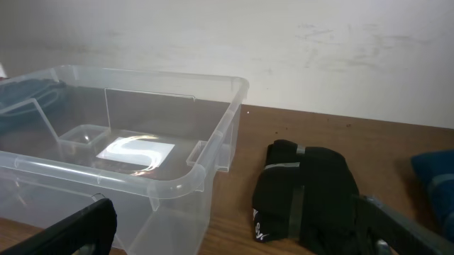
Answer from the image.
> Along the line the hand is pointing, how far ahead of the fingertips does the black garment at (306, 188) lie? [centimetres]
15.4 cm
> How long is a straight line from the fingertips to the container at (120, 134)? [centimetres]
44.0 cm
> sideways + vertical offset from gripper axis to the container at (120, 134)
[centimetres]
21.9 cm left, then 14.3 cm down
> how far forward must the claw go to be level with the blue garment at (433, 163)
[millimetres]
215 mm
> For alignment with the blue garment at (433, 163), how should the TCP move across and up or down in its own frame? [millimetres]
307 mm right, then 119 mm down
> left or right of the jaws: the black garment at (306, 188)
right
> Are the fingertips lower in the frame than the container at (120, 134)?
yes
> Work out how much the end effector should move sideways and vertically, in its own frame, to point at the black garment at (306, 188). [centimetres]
9.9 cm right, then 11.4 cm down
